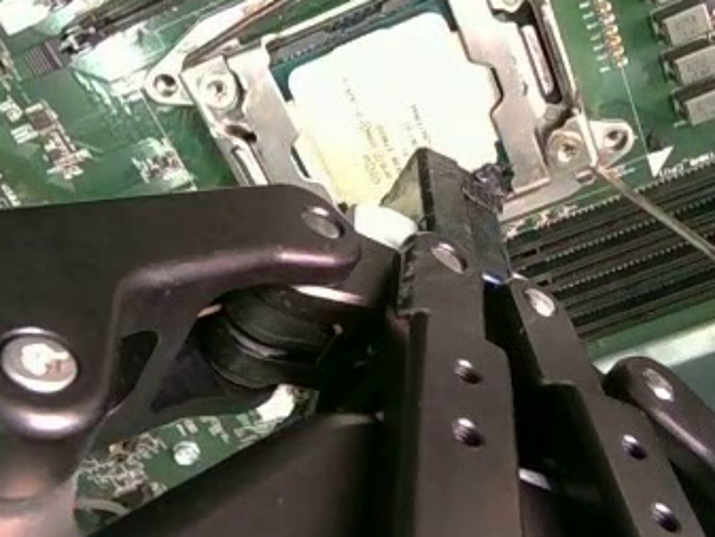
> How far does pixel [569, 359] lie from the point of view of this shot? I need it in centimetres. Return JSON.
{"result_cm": 11}
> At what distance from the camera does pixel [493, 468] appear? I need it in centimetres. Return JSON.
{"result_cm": 8}
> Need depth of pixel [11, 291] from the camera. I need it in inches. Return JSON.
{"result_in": 3}
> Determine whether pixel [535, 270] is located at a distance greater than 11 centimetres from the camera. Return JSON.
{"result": true}
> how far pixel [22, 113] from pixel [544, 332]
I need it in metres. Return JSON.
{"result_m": 0.14}
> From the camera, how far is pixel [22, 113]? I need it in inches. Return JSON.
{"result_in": 8}
